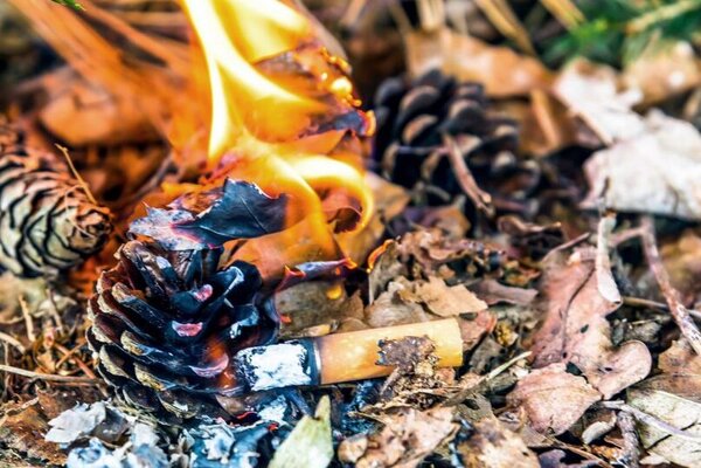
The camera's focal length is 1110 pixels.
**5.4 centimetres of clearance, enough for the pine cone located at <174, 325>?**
yes

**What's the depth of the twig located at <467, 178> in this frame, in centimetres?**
That's 22 centimetres.

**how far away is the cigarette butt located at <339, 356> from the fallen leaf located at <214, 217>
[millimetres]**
Around 30 millimetres, point to point.

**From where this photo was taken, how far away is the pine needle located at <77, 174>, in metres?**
Maybe 0.20 metres.

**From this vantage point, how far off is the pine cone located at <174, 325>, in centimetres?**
17 centimetres from the camera.

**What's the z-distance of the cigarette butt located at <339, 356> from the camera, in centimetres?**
Somewhere near 18 centimetres.

